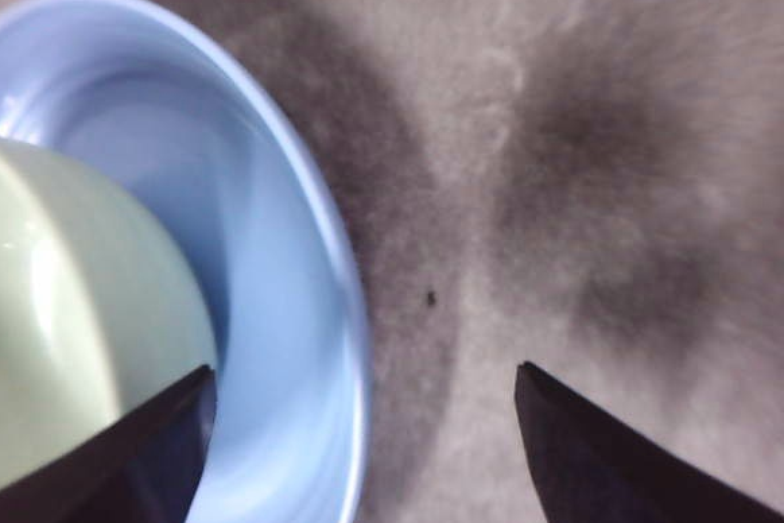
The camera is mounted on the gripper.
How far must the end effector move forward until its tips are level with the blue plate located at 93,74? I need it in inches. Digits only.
3.8
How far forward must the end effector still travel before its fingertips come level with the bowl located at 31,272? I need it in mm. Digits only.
85
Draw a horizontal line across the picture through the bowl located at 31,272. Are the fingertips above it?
no
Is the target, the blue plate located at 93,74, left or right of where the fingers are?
left
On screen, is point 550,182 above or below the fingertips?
above
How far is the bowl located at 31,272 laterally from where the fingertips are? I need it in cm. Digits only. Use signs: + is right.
-11.3
